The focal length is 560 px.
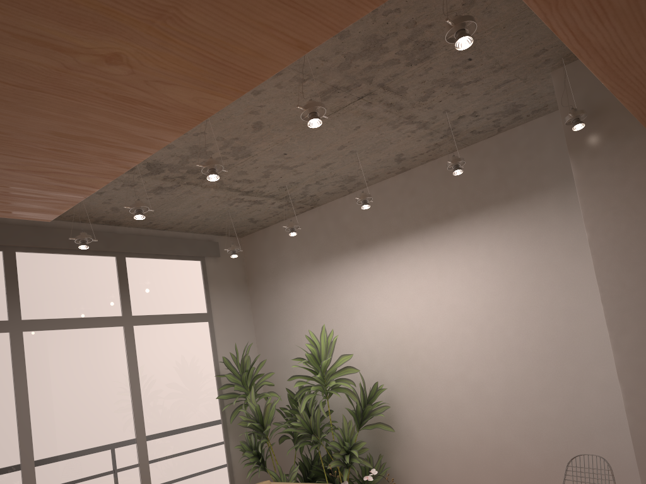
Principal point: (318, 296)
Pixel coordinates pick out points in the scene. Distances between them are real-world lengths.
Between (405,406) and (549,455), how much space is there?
4.39 feet

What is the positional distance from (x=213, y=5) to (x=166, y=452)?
15.8 feet

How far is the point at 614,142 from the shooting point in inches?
134

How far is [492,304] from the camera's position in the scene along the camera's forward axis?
4.68 meters

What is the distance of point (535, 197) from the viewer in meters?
4.44

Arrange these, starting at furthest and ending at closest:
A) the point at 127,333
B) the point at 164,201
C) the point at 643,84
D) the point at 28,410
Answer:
the point at 127,333 → the point at 164,201 → the point at 28,410 → the point at 643,84

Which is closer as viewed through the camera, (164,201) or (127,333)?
(164,201)

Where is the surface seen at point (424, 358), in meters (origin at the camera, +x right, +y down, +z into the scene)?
(0.97, 0.57, 5.10)

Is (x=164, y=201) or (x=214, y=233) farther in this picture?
(x=214, y=233)

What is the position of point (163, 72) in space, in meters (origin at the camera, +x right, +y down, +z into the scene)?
(-0.44, -0.63, 1.57)

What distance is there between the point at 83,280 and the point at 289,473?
2.67 meters

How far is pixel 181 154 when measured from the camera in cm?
406

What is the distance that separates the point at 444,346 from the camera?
4.97m

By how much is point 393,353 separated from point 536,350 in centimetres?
135

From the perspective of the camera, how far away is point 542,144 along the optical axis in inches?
173

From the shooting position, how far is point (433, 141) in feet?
15.0

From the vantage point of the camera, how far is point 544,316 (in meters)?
4.40

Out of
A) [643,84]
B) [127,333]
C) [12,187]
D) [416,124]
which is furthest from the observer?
[127,333]

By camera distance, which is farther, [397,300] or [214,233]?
[214,233]

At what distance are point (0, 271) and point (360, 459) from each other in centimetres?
345

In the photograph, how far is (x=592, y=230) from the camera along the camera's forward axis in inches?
138

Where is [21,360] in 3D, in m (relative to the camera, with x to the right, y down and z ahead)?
(-2.46, 0.53, 4.60)

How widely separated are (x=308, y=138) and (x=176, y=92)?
2.51 metres
